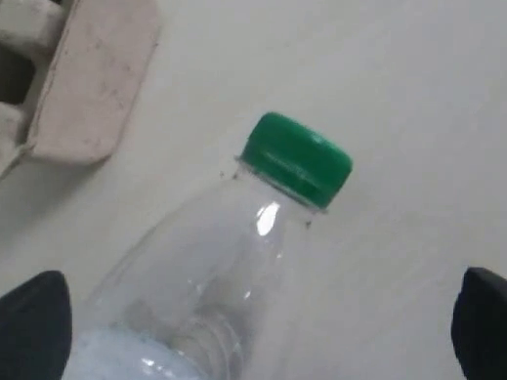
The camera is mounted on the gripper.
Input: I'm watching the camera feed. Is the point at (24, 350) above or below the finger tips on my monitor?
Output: below
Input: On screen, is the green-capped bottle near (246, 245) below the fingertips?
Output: no
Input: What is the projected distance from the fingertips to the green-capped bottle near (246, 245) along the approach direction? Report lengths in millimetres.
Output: 57
